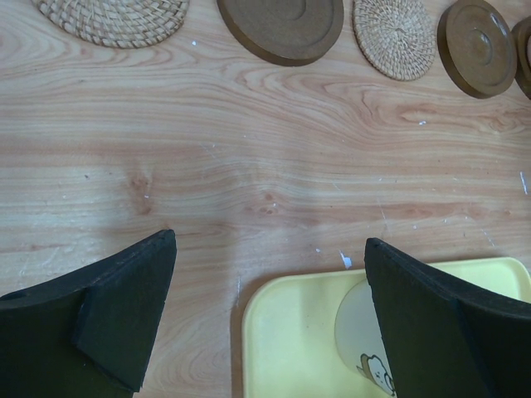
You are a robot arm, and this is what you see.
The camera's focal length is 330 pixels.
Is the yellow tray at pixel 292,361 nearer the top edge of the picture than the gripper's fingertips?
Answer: no
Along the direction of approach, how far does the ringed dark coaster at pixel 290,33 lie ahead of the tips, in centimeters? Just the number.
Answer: 18.9
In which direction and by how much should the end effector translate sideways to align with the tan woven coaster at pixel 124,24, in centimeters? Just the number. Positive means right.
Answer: -10.2
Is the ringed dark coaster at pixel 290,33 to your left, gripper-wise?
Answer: no
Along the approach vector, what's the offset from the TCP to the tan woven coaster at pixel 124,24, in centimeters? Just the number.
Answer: 14.8
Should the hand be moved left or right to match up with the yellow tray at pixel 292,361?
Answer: right
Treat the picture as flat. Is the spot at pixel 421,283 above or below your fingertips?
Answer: below
